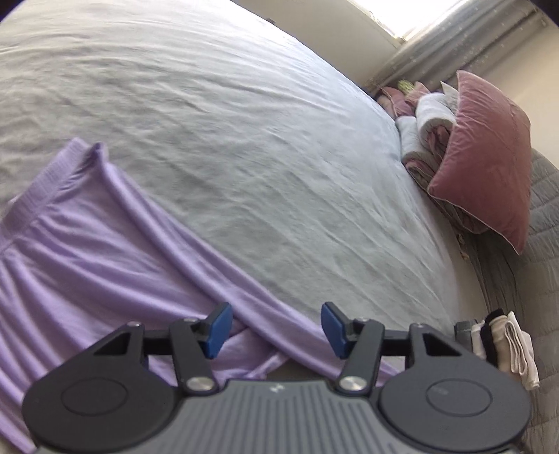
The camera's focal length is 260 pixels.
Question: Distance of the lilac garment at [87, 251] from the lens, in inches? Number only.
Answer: 6.4

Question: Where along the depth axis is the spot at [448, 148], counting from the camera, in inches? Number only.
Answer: 27.2

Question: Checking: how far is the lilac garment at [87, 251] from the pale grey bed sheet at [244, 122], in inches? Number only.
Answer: 11.7

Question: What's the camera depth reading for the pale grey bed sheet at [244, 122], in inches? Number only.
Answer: 14.4

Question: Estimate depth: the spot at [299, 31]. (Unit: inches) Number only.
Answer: 66.8

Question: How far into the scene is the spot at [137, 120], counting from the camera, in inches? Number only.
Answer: 9.7

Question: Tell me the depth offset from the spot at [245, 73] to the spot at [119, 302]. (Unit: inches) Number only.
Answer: -12.0

